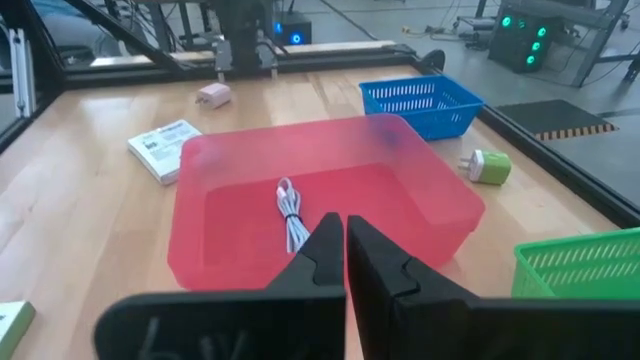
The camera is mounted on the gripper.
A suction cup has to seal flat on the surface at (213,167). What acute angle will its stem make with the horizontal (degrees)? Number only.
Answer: 6
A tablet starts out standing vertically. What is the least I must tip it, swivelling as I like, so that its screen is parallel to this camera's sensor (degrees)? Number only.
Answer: 39
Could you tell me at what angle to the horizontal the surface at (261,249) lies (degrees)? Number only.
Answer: 0
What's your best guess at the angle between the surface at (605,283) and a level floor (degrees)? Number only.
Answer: 66
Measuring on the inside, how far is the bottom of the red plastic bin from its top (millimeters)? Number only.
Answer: 64
